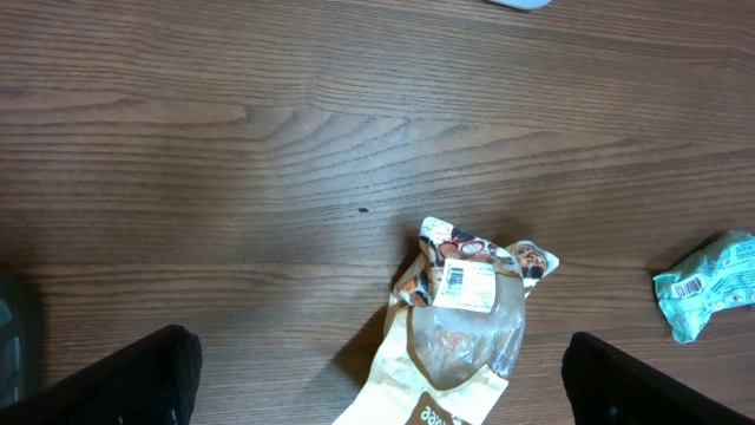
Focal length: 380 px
how far is the pale teal crinkly printed wrapper away from the gripper tips About 430 mm
